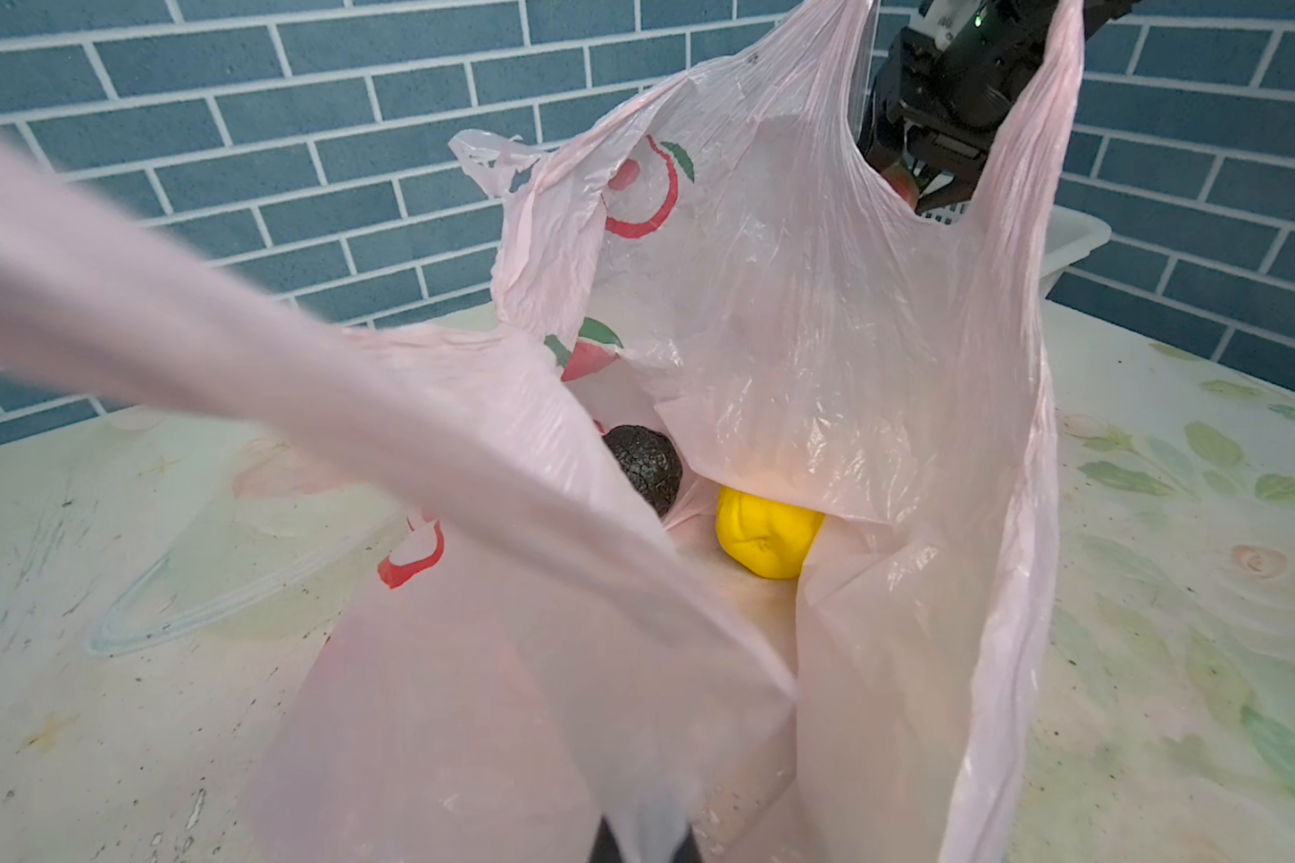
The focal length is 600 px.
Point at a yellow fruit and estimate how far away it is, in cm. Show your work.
Position in the image: (765, 531)
Edges: (716, 524), (809, 549)
Size in the image = sqrt((809 - 716)^2 + (549 - 524)^2) = 96 px
Real size ≈ 5.1 cm
Depth = focal length * real size / size in the image = 600 * 5.1 / 96 = 31.9 cm
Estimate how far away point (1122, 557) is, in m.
0.355
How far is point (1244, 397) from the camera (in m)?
0.471
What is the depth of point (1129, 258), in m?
0.595
